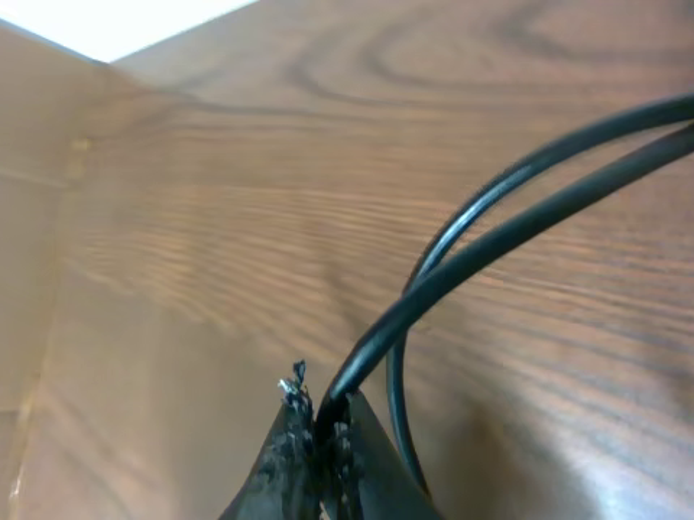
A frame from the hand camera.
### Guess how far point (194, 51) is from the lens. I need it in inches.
21.7 inches

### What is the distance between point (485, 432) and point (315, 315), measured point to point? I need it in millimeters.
150 millimeters

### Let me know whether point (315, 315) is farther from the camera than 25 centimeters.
yes

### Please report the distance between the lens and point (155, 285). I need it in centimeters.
53.4 centimeters

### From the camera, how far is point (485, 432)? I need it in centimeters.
27.3 centimeters

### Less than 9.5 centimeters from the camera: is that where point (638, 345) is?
no

